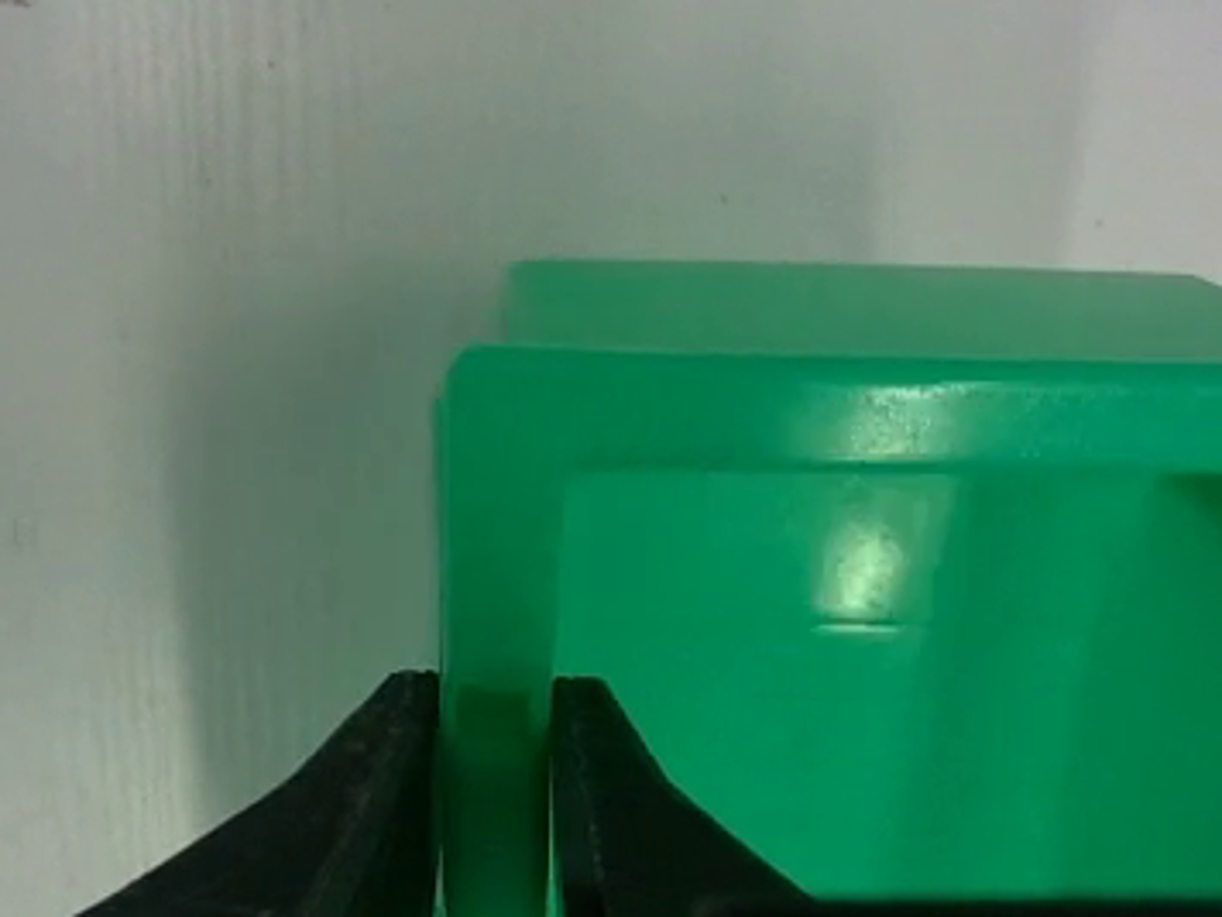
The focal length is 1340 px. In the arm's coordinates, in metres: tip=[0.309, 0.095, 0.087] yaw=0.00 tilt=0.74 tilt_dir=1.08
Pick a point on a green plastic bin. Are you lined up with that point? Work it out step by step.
Green plastic bin: pixel (997, 585)
Where the gripper would land, going straight down: (288, 587)
Error right in the image: about 0.112 m
Error up in the image: about 0.001 m
Image right, in the arm's axes = (cos(yaw), sin(yaw)) = (cos(0.00), sin(0.00)) = (1.000, 0.000)
Image up, in the arm's axes = (-sin(yaw), cos(yaw)) = (0.000, 1.000)
Move = error right * image right + error up * image up = 0.112 * (1.000, 0.000) + 0.001 * (0.000, 1.000) = (0.112, 0.001) m
Target = tip + move = (0.309, 0.095) + (0.112, 0.001) = (0.421, 0.096) m
Length of the move = sqrt(0.112^2 + 0.001^2) = 0.112 m
Lined up (within 0.02 m)? 0.112 >= 0.02, so no
